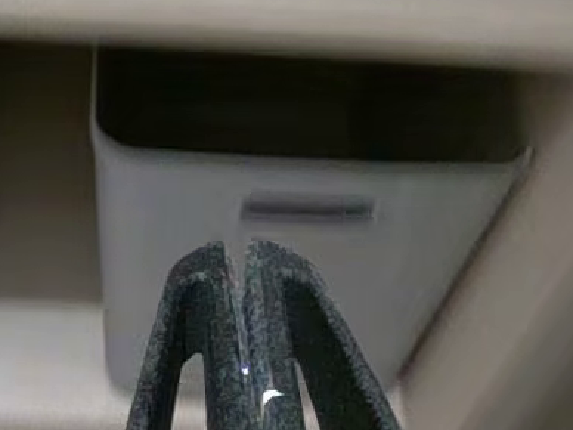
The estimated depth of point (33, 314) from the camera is 79.9 cm.
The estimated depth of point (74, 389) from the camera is 76.5 cm.
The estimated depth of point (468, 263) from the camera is 67.5 cm.
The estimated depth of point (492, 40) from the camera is 48.0 cm.
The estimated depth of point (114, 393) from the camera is 77.2 cm.
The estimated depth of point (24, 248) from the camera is 83.4 cm.
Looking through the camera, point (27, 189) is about 87.0 cm away.
